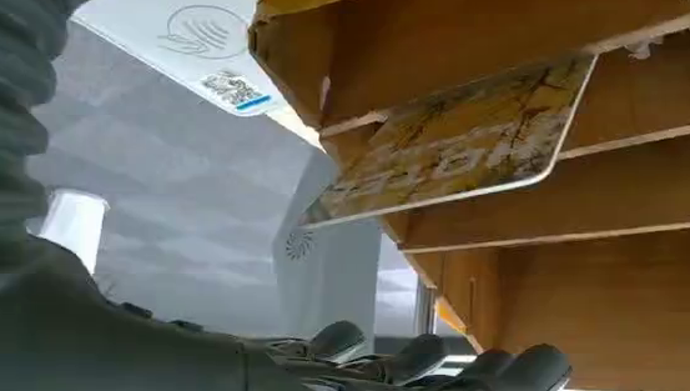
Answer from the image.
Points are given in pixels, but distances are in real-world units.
As the crow flies, the spot at [510, 159] to the spot at [673, 119] is 5.5 cm.
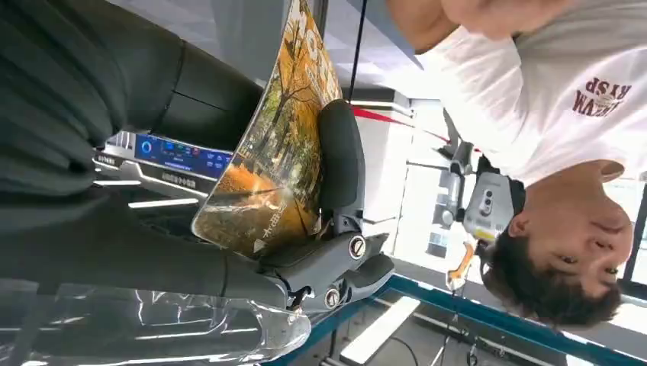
As the crow flies, the spot at [592, 99] to the spot at [366, 105] is 503.4 cm.
